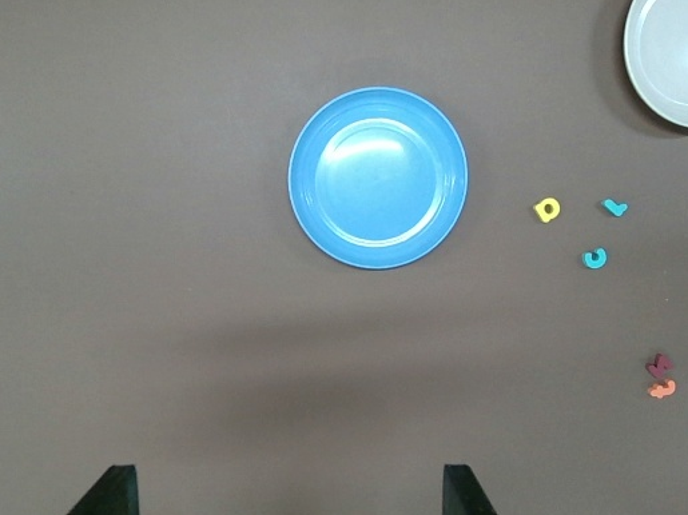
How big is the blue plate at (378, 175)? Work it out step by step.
Physical span ≈ 19.6 cm
Opposite edges: (314, 241), (441, 114)
Span in pixels = √((441 − 314)² + (241 − 114)²) = 180 px
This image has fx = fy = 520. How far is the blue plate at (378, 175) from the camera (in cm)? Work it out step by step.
Distance from the camera = focal length × physical span / span in pixels = 520 × 19.6 / 180 = 56.6 cm
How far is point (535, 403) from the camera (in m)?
0.63
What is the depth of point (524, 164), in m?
0.59
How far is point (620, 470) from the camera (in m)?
0.65
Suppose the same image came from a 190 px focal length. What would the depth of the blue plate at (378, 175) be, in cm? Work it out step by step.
Distance from the camera = focal length × physical span / span in pixels = 190 × 19.6 / 180 = 20.7 cm
